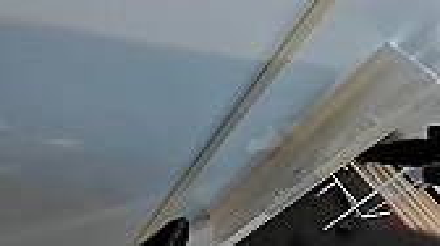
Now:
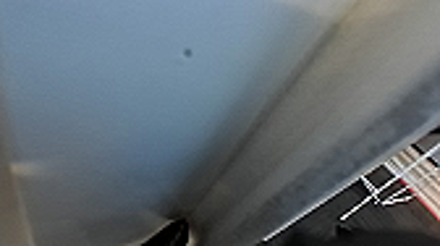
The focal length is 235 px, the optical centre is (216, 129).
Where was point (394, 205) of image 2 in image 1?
[372, 218]
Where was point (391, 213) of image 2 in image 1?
[370, 225]
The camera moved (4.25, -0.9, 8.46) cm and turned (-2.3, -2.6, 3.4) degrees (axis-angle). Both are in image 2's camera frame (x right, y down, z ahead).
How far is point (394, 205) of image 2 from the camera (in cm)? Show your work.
Match in image 1: (372, 218)
Lens distortion: small
Without the rotation = (372, 218) rotated by (2.3, 2.6, -3.4) degrees = (390, 200)
Disparity in y = 200 - 205 = -5 px, too small to triangulate
Depth by eye ≈ 180.4 cm
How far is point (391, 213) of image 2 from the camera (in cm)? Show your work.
Match in image 1: (370, 225)
Lens distortion: small
Without the rotation = (370, 225) rotated by (2.3, 2.6, -3.4) degrees = (389, 207)
Disparity in y = 207 - 213 = -6 px, too small to triangulate
Depth by eye ≈ 172.8 cm
